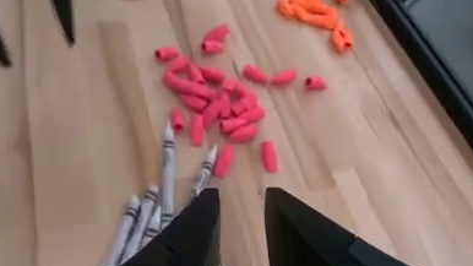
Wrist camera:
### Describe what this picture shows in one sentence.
A dark gripper is over a light wooden surface with a pile of small pink tube-like pieces, several grey crayons and some orange pieces near the top.

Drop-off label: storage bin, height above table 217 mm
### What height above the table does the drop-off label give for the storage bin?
217 mm

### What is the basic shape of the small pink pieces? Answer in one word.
Cylindrical

### In order to align with the grey-silver crayons at (x=147, y=209), should the arm translate left or right?
Left.

